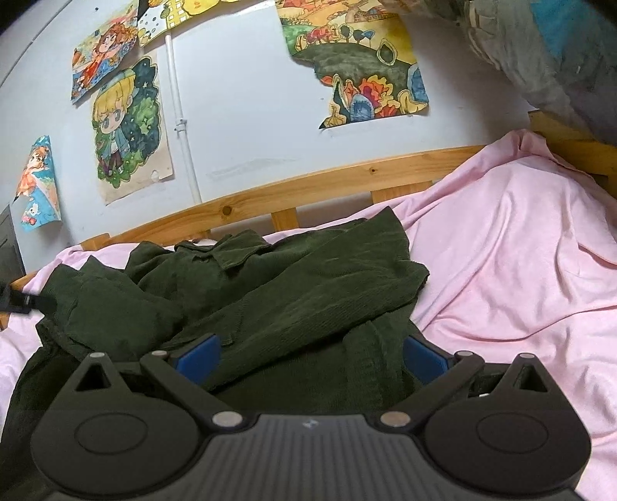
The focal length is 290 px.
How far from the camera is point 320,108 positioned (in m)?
0.525

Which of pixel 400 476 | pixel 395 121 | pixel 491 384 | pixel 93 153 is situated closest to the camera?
pixel 400 476

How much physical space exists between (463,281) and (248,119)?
1.715ft

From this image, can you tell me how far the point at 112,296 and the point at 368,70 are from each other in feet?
2.060

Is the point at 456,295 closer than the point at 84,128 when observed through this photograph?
Yes

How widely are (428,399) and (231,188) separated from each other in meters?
0.615

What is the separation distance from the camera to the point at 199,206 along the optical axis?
0.549 m

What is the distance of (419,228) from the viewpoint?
42.0 cm

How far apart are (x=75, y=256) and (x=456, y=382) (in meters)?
0.753

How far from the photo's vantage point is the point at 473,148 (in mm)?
455

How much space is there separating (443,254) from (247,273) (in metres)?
0.269

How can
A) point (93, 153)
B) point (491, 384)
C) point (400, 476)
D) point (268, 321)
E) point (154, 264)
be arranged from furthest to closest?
1. point (93, 153)
2. point (154, 264)
3. point (268, 321)
4. point (491, 384)
5. point (400, 476)

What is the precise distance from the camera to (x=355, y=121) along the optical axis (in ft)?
1.730

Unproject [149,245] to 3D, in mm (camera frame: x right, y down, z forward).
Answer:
(-289, -48, 452)

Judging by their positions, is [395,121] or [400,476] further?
[395,121]

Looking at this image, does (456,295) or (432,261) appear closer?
(456,295)

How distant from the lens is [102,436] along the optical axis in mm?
41

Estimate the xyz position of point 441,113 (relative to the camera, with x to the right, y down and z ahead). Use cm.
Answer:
(26.8, -33.3, 49.5)

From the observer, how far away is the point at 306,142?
55.2cm

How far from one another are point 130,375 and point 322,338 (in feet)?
0.725

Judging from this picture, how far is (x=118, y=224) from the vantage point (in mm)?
658

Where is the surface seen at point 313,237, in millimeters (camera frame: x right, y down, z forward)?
(0, -52, 440)

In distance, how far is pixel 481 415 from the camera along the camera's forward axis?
5.2 centimetres
